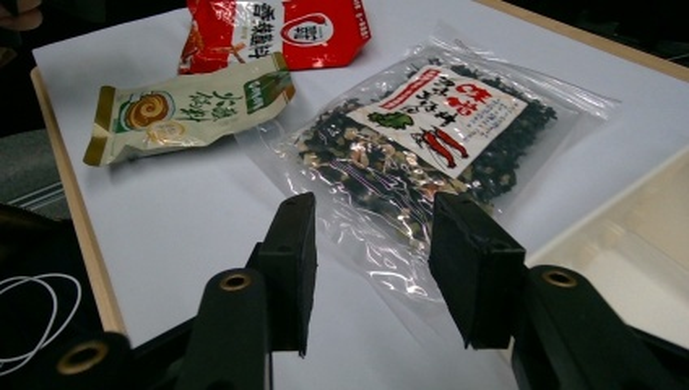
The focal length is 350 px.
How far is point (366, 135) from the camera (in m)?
0.263
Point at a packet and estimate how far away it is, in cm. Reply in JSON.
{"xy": [166, 117], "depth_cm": 30.7}
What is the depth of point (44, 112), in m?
0.356
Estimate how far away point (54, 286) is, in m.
0.290
